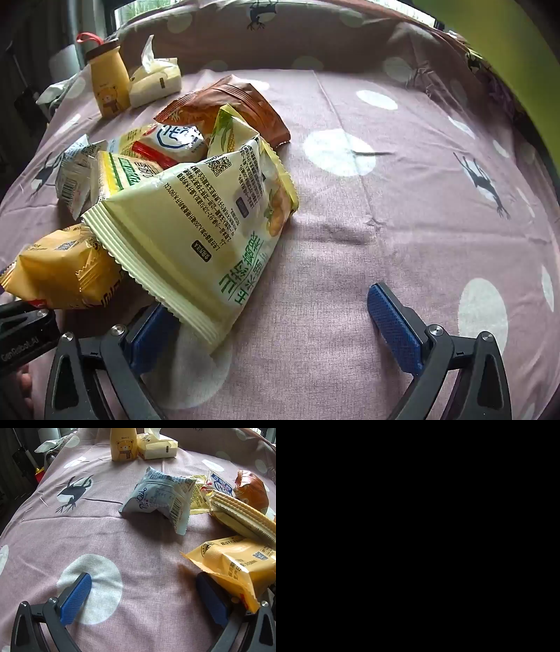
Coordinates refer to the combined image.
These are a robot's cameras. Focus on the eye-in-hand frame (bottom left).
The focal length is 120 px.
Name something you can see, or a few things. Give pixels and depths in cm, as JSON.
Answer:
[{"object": "pale blue crinkled snack packet", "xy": [158, 497], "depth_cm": 11.5}]

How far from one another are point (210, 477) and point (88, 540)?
205 mm

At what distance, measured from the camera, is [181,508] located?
0.12 m

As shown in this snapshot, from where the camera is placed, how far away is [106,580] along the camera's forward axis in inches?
4.10

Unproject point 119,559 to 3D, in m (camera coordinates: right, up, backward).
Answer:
(-0.018, -0.018, -0.115)

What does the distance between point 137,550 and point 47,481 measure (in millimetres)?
298

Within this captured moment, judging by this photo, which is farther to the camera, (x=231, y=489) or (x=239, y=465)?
(x=239, y=465)

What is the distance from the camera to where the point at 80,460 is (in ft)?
0.90

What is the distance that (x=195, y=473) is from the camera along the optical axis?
0.20 meters

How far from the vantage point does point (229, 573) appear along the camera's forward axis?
0.06 m

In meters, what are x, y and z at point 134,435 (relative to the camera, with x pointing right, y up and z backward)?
(-0.012, 0.244, -0.211)

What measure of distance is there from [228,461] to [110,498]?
17.46 inches

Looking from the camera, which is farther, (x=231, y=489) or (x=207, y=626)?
(x=231, y=489)

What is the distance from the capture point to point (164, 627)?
0.08 metres

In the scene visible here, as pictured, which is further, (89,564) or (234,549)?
(89,564)

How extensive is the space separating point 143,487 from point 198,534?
3.16 inches

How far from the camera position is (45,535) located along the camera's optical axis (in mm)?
134

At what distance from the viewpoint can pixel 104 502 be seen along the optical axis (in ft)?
0.54
